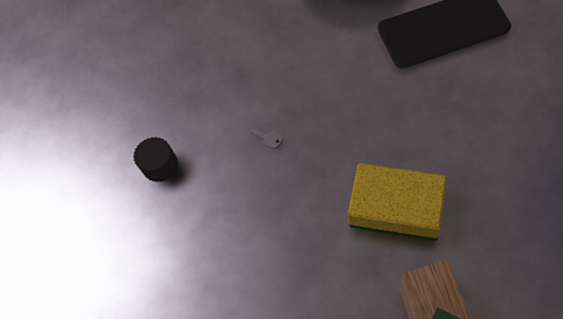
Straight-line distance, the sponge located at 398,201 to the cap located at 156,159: 24.8 centimeters.
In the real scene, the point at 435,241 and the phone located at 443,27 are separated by 25.4 centimeters, point to point.
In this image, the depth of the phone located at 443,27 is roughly 70.0 centimeters.
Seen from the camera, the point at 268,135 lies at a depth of 67.2 centimeters.
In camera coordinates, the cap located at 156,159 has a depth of 65.1 centimeters.
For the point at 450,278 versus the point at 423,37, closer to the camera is the point at 450,278.
